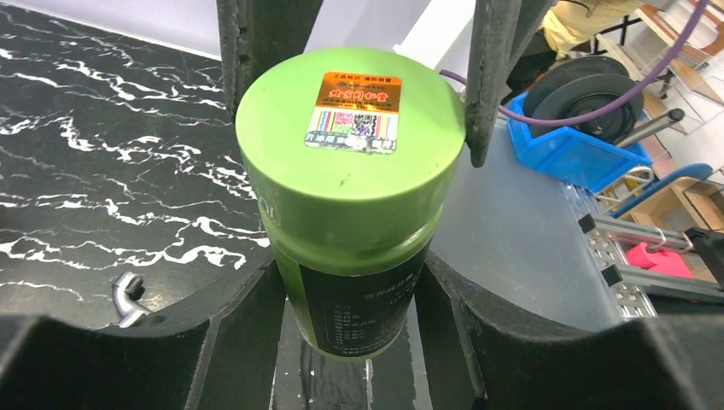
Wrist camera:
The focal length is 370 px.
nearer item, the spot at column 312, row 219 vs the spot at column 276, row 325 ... spot at column 312, row 219
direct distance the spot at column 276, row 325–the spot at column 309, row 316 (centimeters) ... 2.0
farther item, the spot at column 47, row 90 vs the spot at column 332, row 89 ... spot at column 47, row 90
